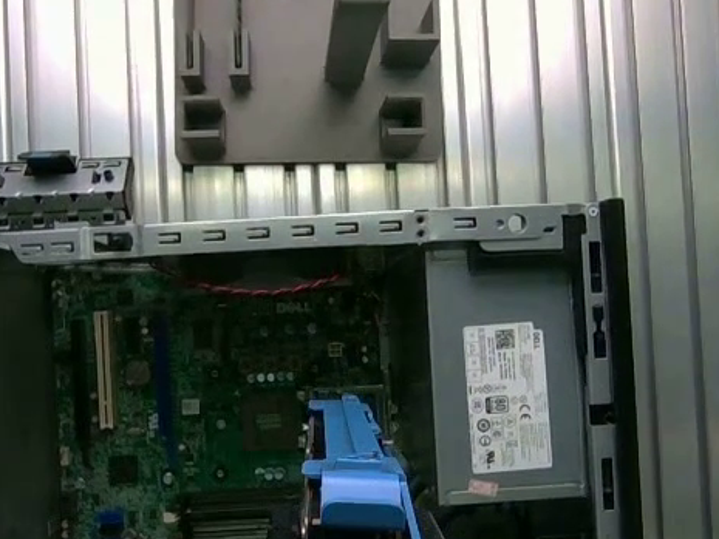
Camera-to-point (65,28) range, in cm? Number only.
47.3
i need the depth for point (303,385)
Answer in cm. Number only.
45.1
Of the blue rail located at (362,522) and point (596,303), is the latter farther from the camera? Return a boolean.
true
Find the distance between point (65,82) and the camera. Answer in cm. Number only.
47.0
Tell me how far it is between the blue rail located at (362,522) and point (39,263). Answer in cm. Number only.
23.9
Tell me the distance from the viewpoint to point (664,371). Answer in cm. Number only.
50.1
What distance is point (170,425) from the camera at, in cm? Number only.
43.9
